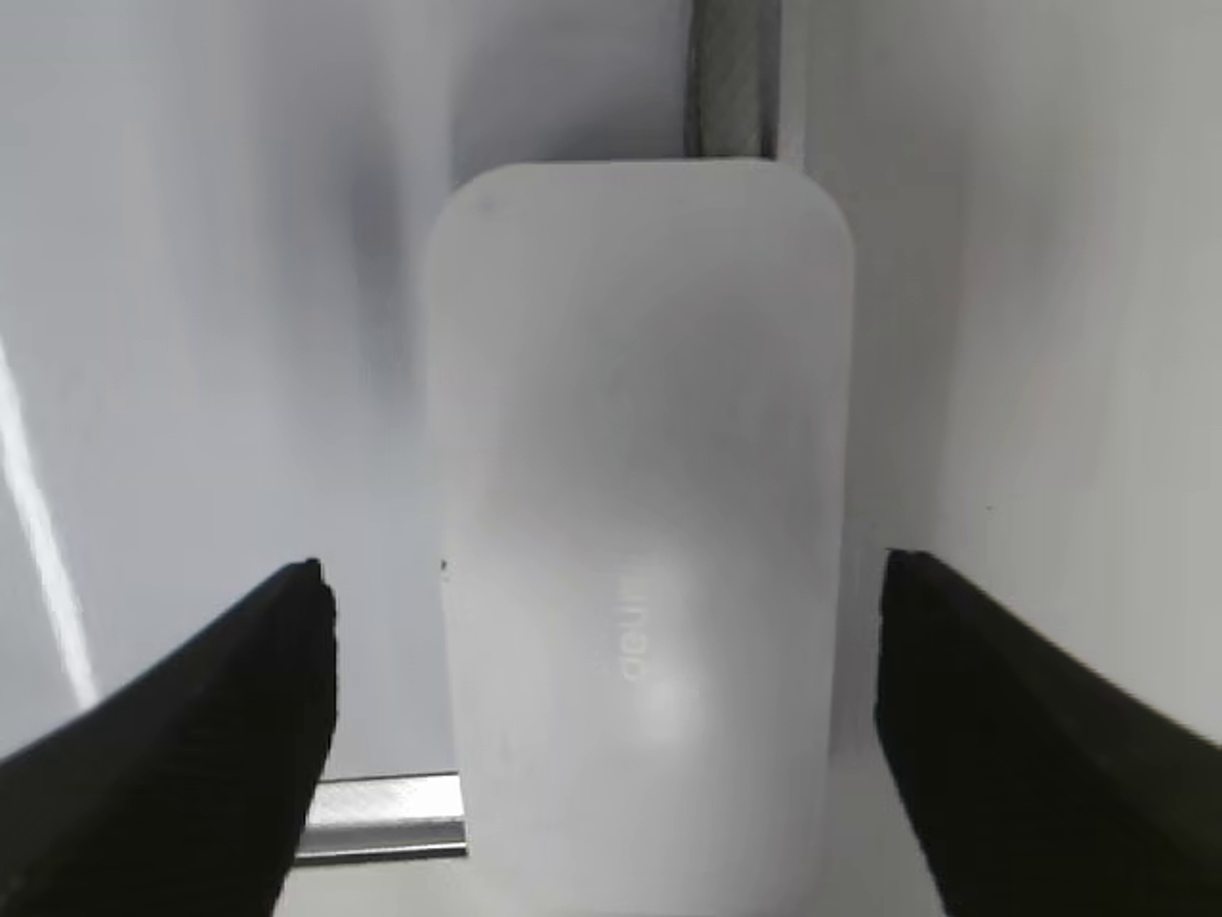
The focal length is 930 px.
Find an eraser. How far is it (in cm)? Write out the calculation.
Location: (640, 518)
Edges: (443, 538), (841, 538)
Size in the image = 841 − 443 = 398 px
Physical size ≈ 6.1 cm
Distance = focal length × physical size / size in the image = 930 × 6.1 / 398 = 14.3 cm
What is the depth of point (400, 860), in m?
0.203
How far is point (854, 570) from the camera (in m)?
0.192
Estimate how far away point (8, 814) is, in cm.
6.8
